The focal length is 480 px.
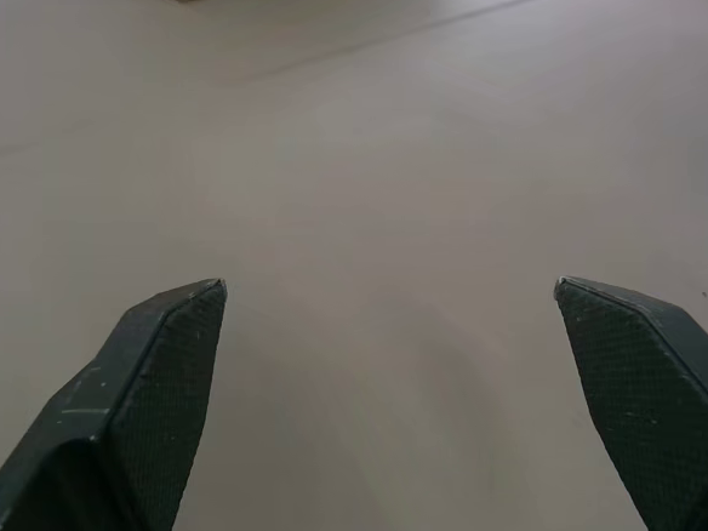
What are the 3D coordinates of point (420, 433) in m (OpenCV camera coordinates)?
(0.018, 0.045, 0.127)

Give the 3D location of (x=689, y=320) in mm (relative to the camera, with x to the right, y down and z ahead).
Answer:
(52, 9, 73)

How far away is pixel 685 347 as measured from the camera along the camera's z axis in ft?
0.217

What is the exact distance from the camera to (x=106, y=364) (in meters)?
0.063

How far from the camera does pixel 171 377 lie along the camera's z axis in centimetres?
7.0

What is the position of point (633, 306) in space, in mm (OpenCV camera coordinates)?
(45, 7, 76)

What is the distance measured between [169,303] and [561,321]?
0.381 ft

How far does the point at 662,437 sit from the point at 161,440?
0.228 ft

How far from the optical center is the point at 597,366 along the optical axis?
0.272 ft

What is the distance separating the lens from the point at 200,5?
0.303m

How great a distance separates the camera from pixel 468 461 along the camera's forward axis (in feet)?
0.384

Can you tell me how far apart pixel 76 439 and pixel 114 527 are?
0.049 feet

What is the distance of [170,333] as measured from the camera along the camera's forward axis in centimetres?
7.0

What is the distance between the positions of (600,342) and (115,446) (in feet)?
0.249

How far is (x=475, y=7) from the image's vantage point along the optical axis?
32.2 cm

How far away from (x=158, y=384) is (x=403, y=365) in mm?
91

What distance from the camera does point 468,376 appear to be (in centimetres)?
13.9
